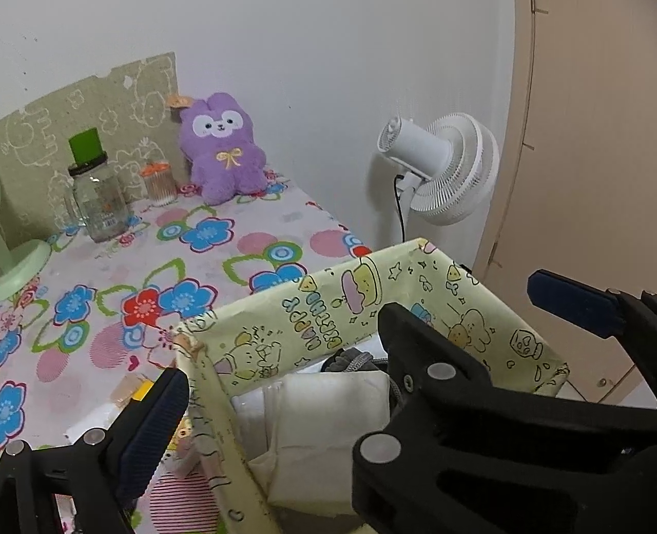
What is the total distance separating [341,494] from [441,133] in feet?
2.459

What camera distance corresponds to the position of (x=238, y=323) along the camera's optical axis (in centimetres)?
18.5

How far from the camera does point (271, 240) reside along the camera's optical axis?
0.414m

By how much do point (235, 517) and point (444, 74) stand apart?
1.009 metres

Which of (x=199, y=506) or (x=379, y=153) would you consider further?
(x=379, y=153)

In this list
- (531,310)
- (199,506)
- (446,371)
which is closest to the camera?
(446,371)

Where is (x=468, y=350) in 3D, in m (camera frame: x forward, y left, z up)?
(0.211, -0.104, -0.060)

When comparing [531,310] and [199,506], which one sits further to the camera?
[531,310]

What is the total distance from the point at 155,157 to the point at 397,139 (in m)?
0.490

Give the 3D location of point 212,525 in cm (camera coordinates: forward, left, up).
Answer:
(15.0, 7.5, -17.5)

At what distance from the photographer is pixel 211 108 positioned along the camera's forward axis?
19.74 inches

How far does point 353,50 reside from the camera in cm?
60.4

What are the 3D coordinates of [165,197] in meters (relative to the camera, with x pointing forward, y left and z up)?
(0.517, 0.298, 0.132)

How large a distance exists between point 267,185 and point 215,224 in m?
0.150

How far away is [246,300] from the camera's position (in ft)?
0.609

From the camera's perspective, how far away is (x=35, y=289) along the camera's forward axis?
1.105 ft

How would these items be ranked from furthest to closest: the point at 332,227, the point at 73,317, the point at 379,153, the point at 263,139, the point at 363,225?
the point at 363,225
the point at 379,153
the point at 263,139
the point at 332,227
the point at 73,317

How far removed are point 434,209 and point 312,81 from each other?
0.392 m

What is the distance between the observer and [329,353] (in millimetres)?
241

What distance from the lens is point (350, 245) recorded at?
0.403 meters

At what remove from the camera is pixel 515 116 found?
2.880 ft

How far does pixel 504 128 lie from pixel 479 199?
26.03 inches
